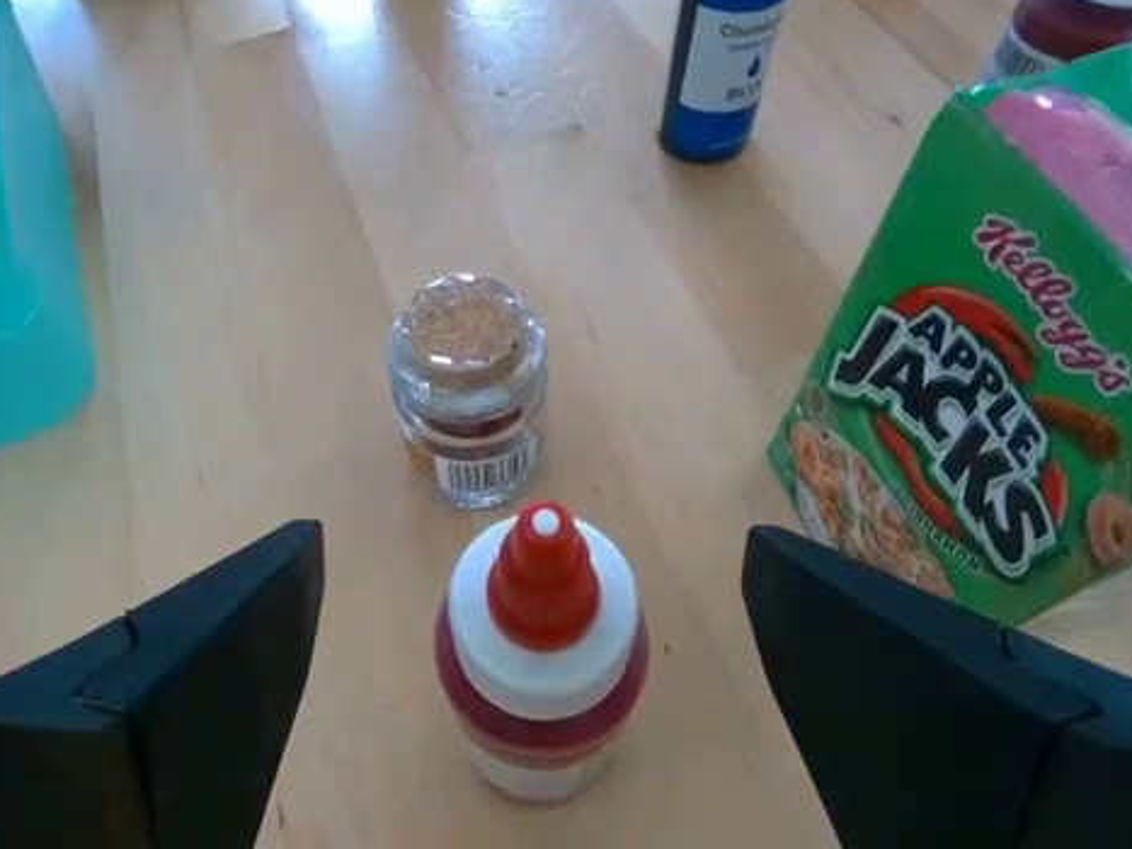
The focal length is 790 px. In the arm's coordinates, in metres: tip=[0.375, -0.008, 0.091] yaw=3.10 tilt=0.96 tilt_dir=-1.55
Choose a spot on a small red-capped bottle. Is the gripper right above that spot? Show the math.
Small red-capped bottle: pixel (539, 627)
Spot straight below the gripper: (530, 557)
Error right in the image ≈ 0.001 m
Error up in the image ≈ -0.011 m
Image right, in the arm's axes = (cos(yaw), sin(yaw)) = (cos(3.10), sin(3.10)) = (-0.999, 0.042)
Image up, in the arm's axes = (-sin(yaw), cos(yaw)) = (-0.042, -0.999)
Move = error right · image right + error up · image up = 0.001 · (-0.999, 0.042) + (-0.011) · (-0.042, -0.999) = (-0.001, 0.011) m
Target = tip + move = (0.375, -0.008) + (-0.001, 0.011) = (0.374, 0.003) m
Length of the move = √((-0.001)² + 0.011²) = 0.011 m
Lined up (within 0.02 m)? 0.011 < 0.02, so yes
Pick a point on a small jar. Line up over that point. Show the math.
Small jar: pixel (469, 338)
Spot straight below the gripper: (530, 557)
Error right in the image ≈ -0.010 m
Error up in the image ≈ 0.073 m
Image right, in the arm's axes = (cos(yaw), sin(yaw)) = (cos(3.10), sin(3.10)) = (-0.999, 0.042)
Image up, in the arm's axes = (-sin(yaw), cos(yaw)) = (-0.042, -0.999)
Move = error right · image right + error up · image up = -0.010 · (-0.999, 0.042) + 0.073 · (-0.042, -0.999) = (0.007, -0.073) m
Target = tip + move = (0.375, -0.008) + (0.007, -0.073) = (0.382, -0.081) m
Length of the move = √(0.007² + (-0.073)²) = 0.073 m
Already lined up (within 0.02 m)? 0.073 ≥ 0.02, so no
